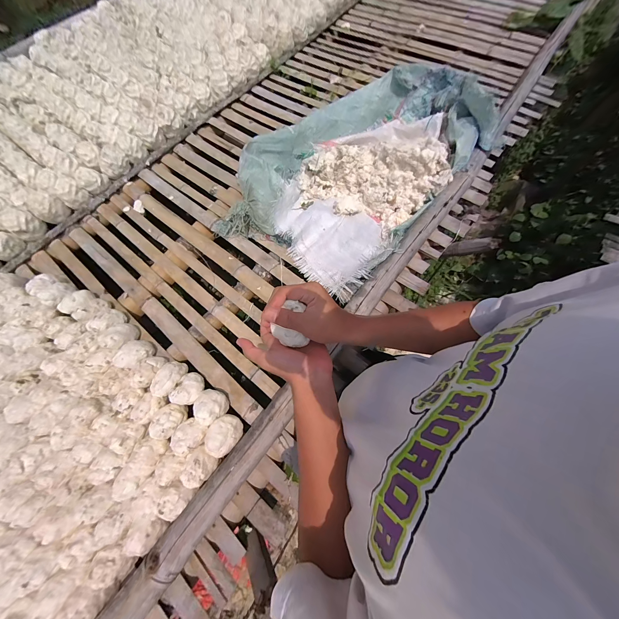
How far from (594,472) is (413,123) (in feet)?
3.280

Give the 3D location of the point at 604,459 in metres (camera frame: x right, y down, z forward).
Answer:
(0.141, 0.072, 0.126)

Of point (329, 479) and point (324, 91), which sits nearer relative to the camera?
point (329, 479)

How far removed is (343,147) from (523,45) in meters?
1.055

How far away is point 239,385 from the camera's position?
0.622 m

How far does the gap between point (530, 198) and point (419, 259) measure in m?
1.498

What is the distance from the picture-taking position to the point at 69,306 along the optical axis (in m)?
0.686

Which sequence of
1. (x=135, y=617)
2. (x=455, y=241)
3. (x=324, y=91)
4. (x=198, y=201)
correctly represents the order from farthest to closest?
(x=324, y=91), (x=198, y=201), (x=455, y=241), (x=135, y=617)

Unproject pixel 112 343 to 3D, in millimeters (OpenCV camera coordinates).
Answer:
(-464, 79, 618)

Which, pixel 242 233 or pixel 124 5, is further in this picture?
pixel 124 5

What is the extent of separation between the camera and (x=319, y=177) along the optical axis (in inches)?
31.84

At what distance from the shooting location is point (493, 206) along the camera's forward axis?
1.728 meters

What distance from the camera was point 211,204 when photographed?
2.899 ft

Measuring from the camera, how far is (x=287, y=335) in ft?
1.168

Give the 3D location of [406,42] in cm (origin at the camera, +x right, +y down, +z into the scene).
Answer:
(44.0, -121.0, 119.0)

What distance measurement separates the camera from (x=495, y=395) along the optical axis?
0.185 metres

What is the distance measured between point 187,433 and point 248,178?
676mm

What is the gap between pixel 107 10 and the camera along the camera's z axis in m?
1.304

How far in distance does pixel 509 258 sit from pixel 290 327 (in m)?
1.449

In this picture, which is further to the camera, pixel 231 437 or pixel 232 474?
pixel 231 437

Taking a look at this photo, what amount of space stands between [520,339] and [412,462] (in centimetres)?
12.8

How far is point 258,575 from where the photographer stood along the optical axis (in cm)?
46.7

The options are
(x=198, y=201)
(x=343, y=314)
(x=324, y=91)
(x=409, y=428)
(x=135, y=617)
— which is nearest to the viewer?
(x=409, y=428)
